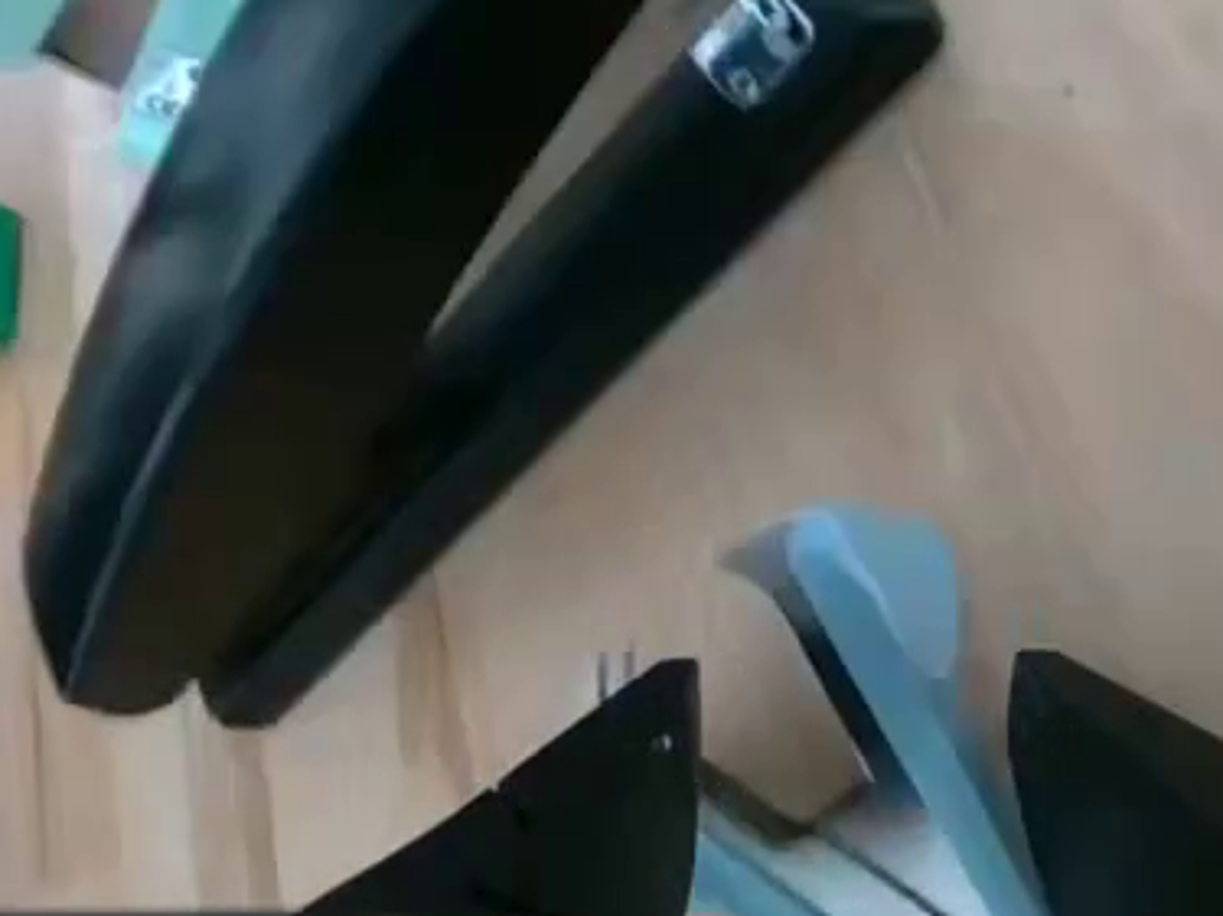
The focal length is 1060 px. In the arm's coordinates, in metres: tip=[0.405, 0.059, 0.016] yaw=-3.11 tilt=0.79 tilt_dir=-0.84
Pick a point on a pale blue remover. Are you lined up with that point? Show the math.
Pale blue remover: at (878, 751)
Where the gripper would land, going straight down: (851, 695)
Error right in the image ~ 0.005 m
Error up in the image ~ -0.005 m
Image right, in the arm's axes = (cos(yaw), sin(yaw)) = (cos(-3.11), sin(-3.11)) = (-1.000, -0.032)
Image up, in the arm's axes = (-sin(yaw), cos(yaw)) = (0.032, -1.000)
Move = error right * image right + error up * image up = 0.005 * (-1.000, -0.032) + (-0.005) * (0.032, -1.000) = (-0.005, 0.005) m
New position = tip + move = (0.405, 0.059) + (-0.005, 0.005) = (0.400, 0.064) m
Distance to move = sqrt((-0.005)**2 + 0.005**2) = 0.007 m
Lined up (within 0.02 m)? 0.007 < 0.02, so yes
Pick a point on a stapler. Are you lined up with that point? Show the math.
Stapler: at (425, 298)
Where the gripper would land, going straight down: (851, 695)
Error right in the image ~ -0.043 m
Error up in the image ~ 0.046 m
Image right, in the arm's axes = (cos(yaw), sin(yaw)) = (cos(-3.11), sin(-3.11)) = (-1.000, -0.032)
Image up, in the arm's axes = (-sin(yaw), cos(yaw)) = (0.032, -1.000)
Move = error right * image right + error up * image up = -0.043 * (-1.000, -0.032) + 0.046 * (0.032, -1.000) = (0.044, -0.045) m
New position = tip + move = (0.405, 0.059) + (0.044, -0.045) = (0.449, 0.014) m
Distance to move = sqrt(0.044**2 + (-0.045)**2) = 0.063 m
Lined up (within 0.02 m)? 0.063 >= 0.02, so no
